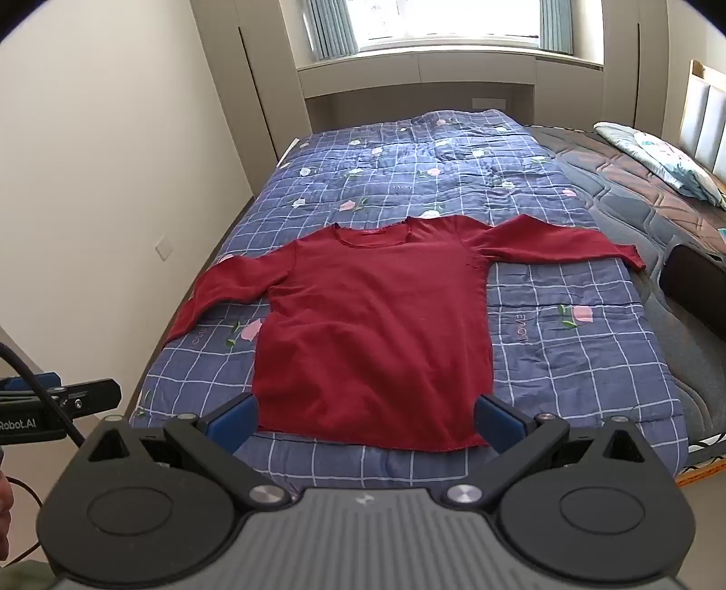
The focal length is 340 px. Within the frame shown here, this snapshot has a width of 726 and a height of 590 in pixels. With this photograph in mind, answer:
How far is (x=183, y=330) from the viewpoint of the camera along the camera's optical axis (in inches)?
25.15

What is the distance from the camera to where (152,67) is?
1086mm

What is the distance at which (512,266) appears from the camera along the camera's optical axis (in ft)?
1.965

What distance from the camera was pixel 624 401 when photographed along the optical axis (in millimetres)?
373

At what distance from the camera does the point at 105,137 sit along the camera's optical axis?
955 millimetres

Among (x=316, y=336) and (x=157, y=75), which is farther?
(x=157, y=75)

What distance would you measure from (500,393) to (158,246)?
1595 millimetres

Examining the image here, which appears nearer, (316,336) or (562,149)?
(316,336)

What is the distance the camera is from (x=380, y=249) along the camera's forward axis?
70.0 centimetres

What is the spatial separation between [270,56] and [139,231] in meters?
1.245

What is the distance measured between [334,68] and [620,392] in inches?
78.84

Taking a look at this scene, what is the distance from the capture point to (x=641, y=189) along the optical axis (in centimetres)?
81.1

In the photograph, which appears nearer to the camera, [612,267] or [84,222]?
[612,267]

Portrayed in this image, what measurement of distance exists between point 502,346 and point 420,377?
0.148 metres

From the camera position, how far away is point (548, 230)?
2.128 feet

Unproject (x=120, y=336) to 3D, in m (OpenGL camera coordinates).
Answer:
(-1.061, -0.085, -1.167)

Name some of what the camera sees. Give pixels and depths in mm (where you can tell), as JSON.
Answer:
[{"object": "folded floral cloth", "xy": [662, 154]}, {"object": "quilt", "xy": [544, 344], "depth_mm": 478}]

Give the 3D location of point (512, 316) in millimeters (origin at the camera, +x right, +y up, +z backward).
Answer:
(242, 0, -530)
